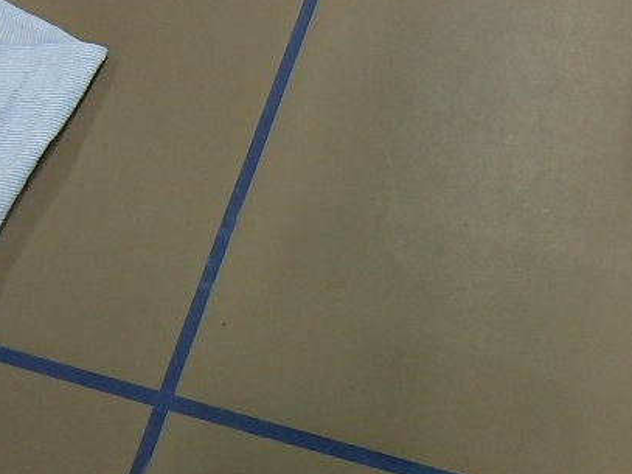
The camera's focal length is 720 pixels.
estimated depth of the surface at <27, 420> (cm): 46
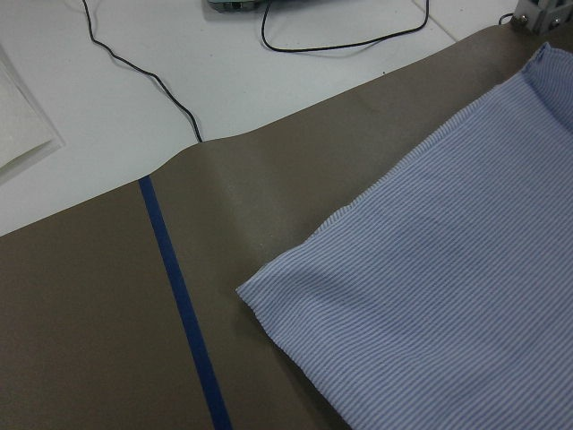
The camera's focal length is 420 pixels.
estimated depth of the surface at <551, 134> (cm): 32
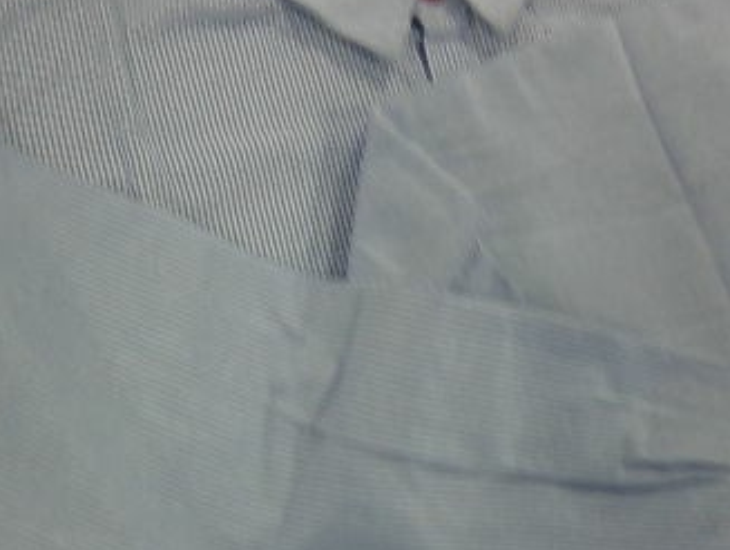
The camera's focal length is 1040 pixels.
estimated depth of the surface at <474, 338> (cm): 44
